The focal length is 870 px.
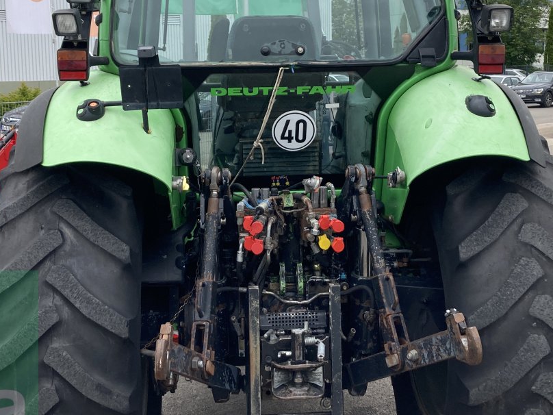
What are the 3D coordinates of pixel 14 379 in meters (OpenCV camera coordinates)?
(-0.85, 0.56, 2.86)

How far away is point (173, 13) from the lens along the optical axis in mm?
3705

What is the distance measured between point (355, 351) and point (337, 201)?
0.60 metres

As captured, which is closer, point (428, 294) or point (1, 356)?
point (1, 356)

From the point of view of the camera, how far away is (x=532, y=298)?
2.91 metres

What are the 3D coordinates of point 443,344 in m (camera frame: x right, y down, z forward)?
(0.53, 0.44, 2.81)

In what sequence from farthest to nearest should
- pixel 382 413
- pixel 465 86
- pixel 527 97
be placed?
1. pixel 527 97
2. pixel 382 413
3. pixel 465 86

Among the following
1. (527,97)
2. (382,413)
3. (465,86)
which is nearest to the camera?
(465,86)

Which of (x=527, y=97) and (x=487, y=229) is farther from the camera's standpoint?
(x=527, y=97)

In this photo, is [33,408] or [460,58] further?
[460,58]

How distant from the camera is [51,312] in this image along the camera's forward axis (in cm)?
284

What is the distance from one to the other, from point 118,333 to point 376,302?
0.92 m

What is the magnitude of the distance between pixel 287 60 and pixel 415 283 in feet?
3.41

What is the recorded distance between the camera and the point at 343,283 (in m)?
3.25

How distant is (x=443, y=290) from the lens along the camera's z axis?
3.30 meters

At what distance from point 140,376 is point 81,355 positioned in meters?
0.26

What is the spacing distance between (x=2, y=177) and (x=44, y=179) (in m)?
0.22

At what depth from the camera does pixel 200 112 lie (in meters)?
3.71

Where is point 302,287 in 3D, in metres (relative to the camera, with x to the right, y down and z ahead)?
(0.10, 0.30, 3.28)

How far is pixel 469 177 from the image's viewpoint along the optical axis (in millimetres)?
3164

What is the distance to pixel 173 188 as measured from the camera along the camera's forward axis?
3.19 metres

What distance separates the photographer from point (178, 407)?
15.0 feet

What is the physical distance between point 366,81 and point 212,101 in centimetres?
66
